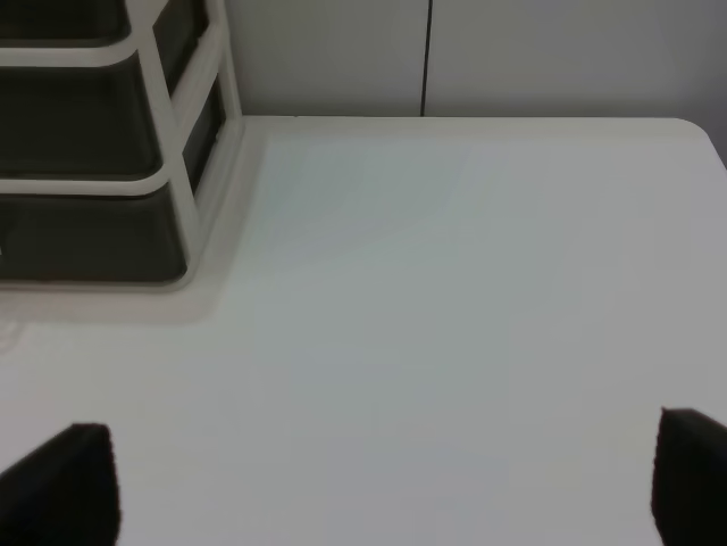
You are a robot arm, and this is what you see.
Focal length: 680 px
gripper pushed 14cm where it points... still short of the drawer located at column 64, row 239? Answer yes or no. yes
hmm, the drawer located at column 64, row 239... left of my hand or right? From the hand's current position, the drawer located at column 64, row 239 is to the left.
